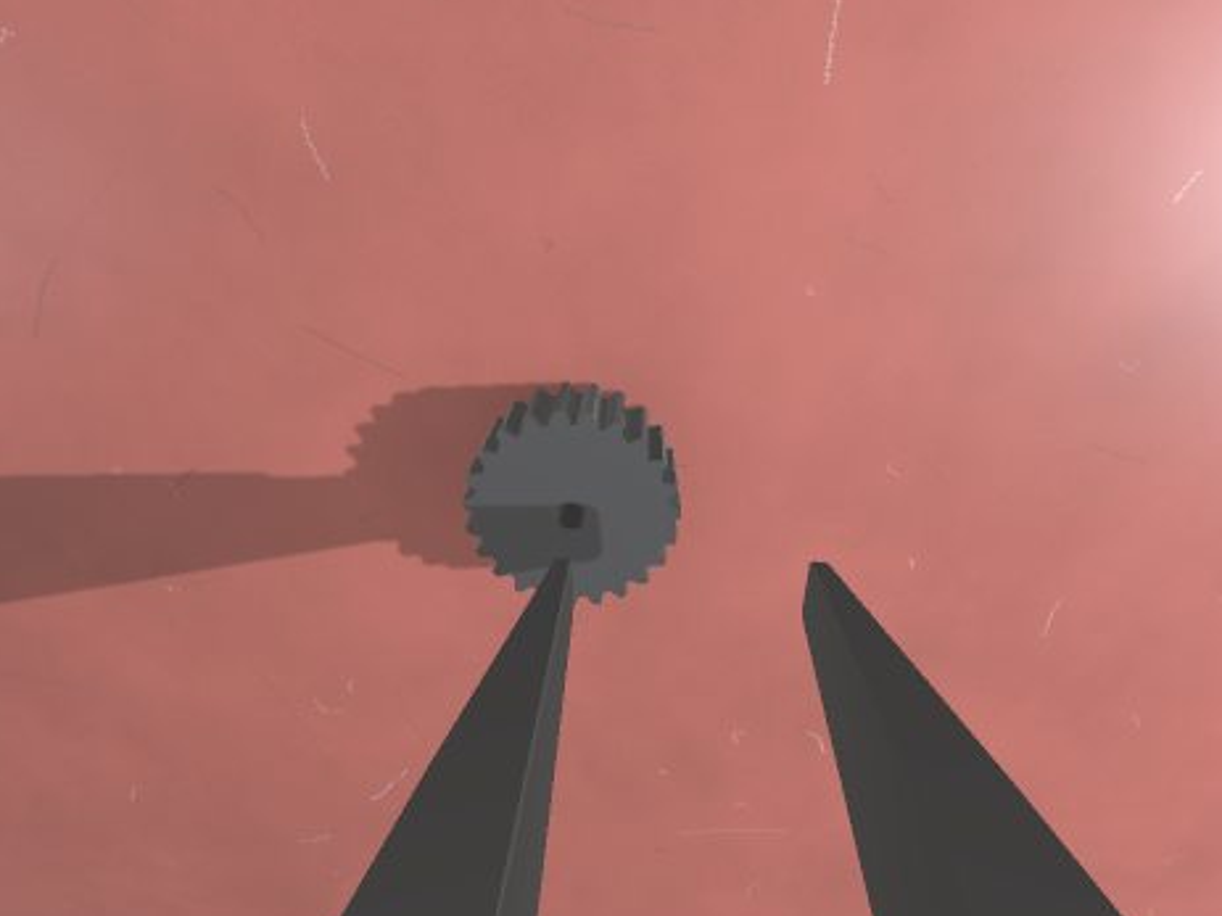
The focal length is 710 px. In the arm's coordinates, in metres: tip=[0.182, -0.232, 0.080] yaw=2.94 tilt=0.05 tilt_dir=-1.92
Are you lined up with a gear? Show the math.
Gear: at (581, 473)
Going straight down, the gripper lands at: (677, 481)
Gap right in the image ≈ -0.024 m
Gap up in the image ≈ 0.013 m
Image right, in the arm's axes = (cos(yaw), sin(yaw)) = (cos(2.94), sin(2.94)) = (-0.980, 0.200)
Image up, in the arm's axes = (-sin(yaw), cos(yaw)) = (-0.200, -0.980)
Move = gap right × image right + gap up × image up = -0.024 × (-0.980, 0.200) + 0.013 × (-0.200, -0.980) = (0.021, -0.018) m
Target = tip + move = (0.182, -0.232) + (0.021, -0.018) = (0.203, -0.250) m
Distance to move = √(0.021² + (-0.018)²) = 0.028 m
Lined up (within 0.02 m)? 0.028 ≥ 0.02, so no
